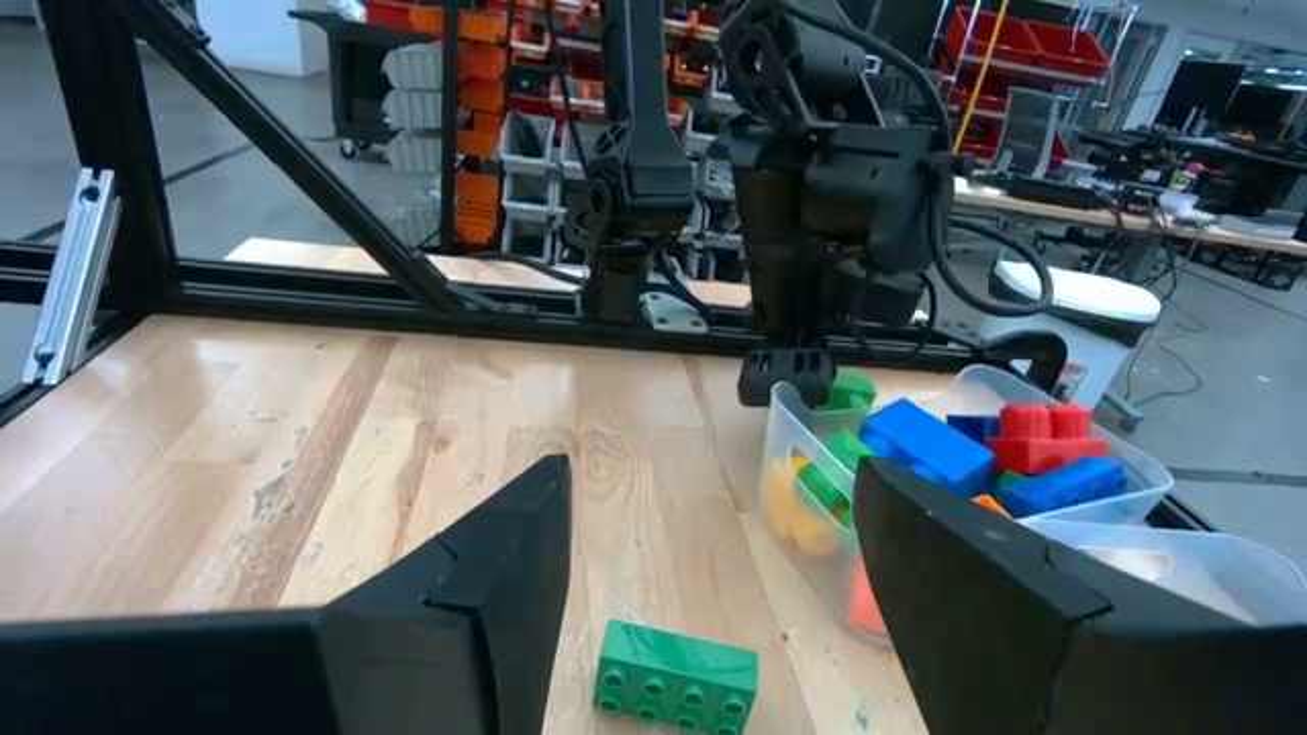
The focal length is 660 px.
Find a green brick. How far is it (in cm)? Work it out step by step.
Pixel: (679, 680)
Edge pixels: (598, 663), (754, 698)
Span in the image = √((754 - 598)² + (698 - 663)²) = 160 px
Real span ≈ 6.3 cm
Distance = focal length · real span / span in the image = 660 · 6.3 / 160 = 26.0 cm
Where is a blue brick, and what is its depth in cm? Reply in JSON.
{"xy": [905, 435], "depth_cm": 33.9}
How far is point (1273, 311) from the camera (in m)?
4.293
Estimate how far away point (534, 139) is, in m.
2.045
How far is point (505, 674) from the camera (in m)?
0.070
